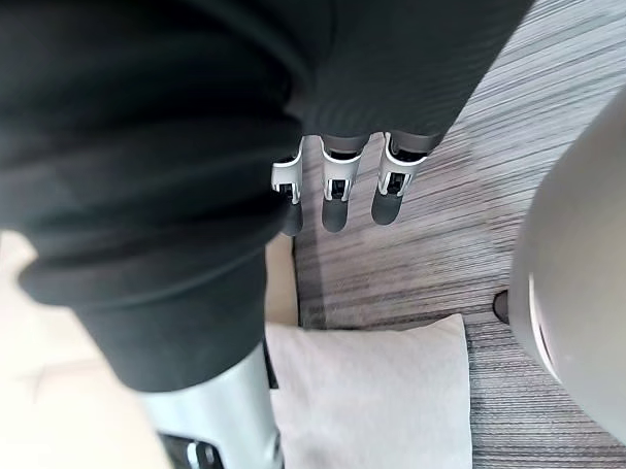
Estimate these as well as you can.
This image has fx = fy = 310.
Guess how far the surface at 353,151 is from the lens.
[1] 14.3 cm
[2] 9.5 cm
[1] 14.3 cm
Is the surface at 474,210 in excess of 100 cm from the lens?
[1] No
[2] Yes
[1] No
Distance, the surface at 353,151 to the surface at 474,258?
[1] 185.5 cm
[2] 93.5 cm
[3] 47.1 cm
[3] 47.1 cm
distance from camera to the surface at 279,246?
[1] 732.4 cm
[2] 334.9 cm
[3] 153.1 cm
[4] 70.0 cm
[4] 70.0 cm
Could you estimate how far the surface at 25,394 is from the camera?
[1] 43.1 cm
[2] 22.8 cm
[1] 43.1 cm
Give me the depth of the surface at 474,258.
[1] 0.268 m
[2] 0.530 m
[2] 0.530 m
